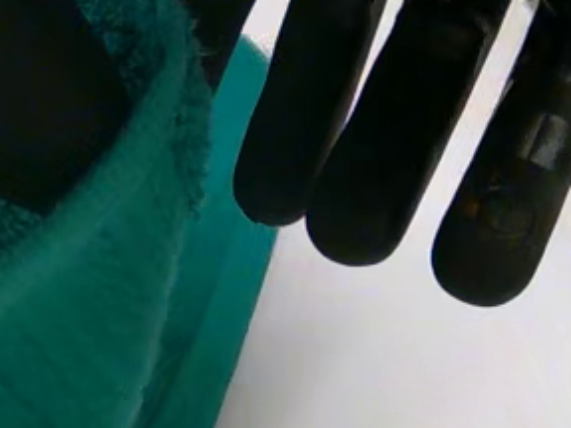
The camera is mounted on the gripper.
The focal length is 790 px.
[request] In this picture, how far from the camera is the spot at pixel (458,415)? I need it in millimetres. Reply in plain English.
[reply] It's roughly 318 mm from the lens.
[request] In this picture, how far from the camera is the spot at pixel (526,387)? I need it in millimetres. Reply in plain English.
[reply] It's roughly 356 mm from the lens.
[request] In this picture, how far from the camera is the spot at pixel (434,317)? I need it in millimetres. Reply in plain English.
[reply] It's roughly 344 mm from the lens.
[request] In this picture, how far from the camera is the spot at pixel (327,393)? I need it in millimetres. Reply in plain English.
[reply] It's roughly 285 mm from the lens.
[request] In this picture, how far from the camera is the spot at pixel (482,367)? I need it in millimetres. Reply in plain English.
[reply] It's roughly 345 mm from the lens.
